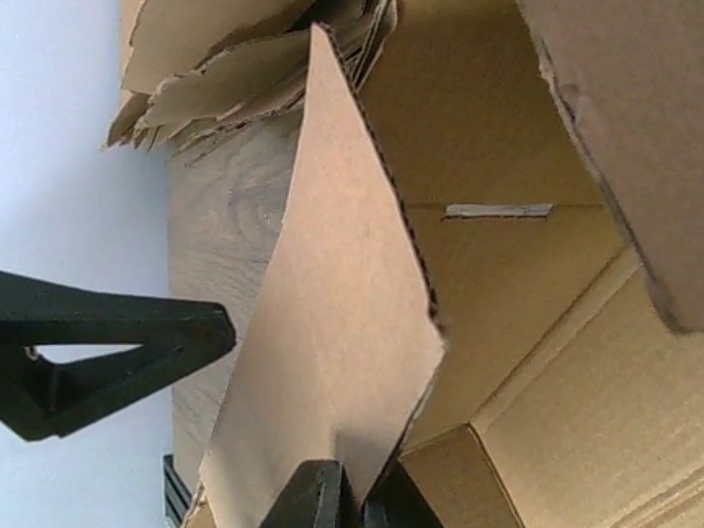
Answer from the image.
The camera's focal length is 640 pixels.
Question: The plain brown cardboard paper box seen at (654, 469), left of the hand or right of it?
Answer: right

Question: If the gripper moves 83 mm in the direction it points, is it still short of the plain brown cardboard paper box seen at (654, 469), or not? Return a boolean.
Answer: false

